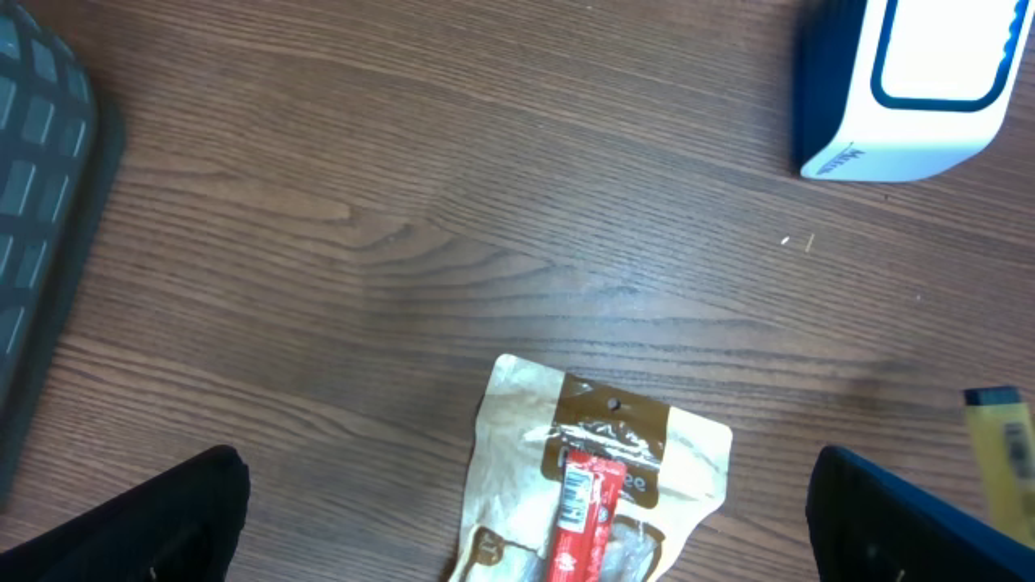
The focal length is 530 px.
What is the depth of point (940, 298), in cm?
33.8
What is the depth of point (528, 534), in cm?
30.2
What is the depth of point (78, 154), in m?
0.303
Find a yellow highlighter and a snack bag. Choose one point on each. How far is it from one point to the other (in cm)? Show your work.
Yellow highlighter: at (996, 411), depth ≈ 25.7 cm
Snack bag: at (561, 425), depth ≈ 31.3 cm
Gap in the image plane ≈ 21.2 cm
Depth gap = 31.3 − 25.7 = 5.6 cm
Total distance = √(gap in the image plane² + depth gap²) = √(21.2² + 5.6²) = 21.9 cm
